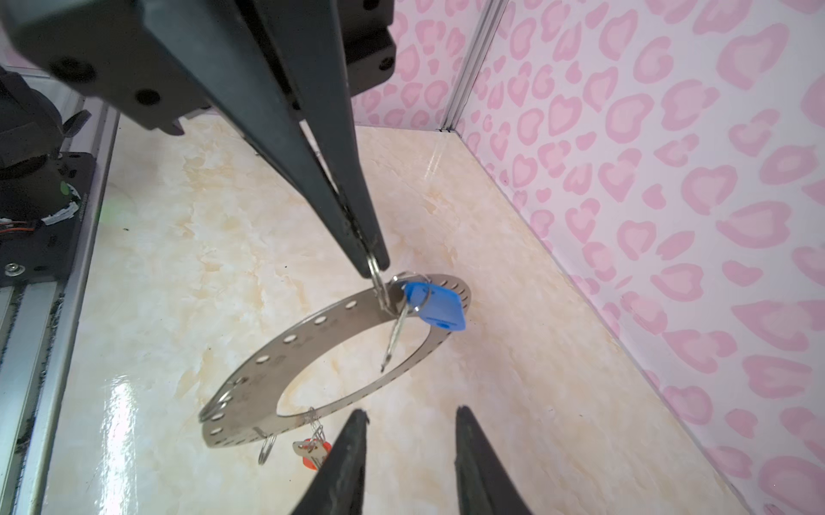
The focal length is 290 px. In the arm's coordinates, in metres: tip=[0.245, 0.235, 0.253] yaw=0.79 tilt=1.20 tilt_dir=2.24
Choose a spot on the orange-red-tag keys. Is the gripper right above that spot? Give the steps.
Orange-red-tag keys: at (312, 453)
Where the gripper would land: (333, 492)
Offset right in the image ≈ -0.025 m
Offset up in the image ≈ 0.028 m
Image right, in the arm's axes = (cos(yaw), sin(yaw)) = (cos(0.79), sin(0.79)) = (0.704, 0.710)
Image up, in the arm's axes = (-sin(yaw), cos(yaw)) = (-0.710, 0.704)
Move = offset right * image right + offset up * image up = -0.025 * (0.704, 0.710) + 0.028 * (-0.710, 0.704) = (-0.037, 0.002) m
New position = tip + move = (0.245, 0.235) + (-0.037, 0.002) = (0.208, 0.237) m
Distance to move = sqrt((-0.037)^2 + 0.002^2) = 0.037 m
Lined up (within 0.02 m)? 0.037 >= 0.02, so no
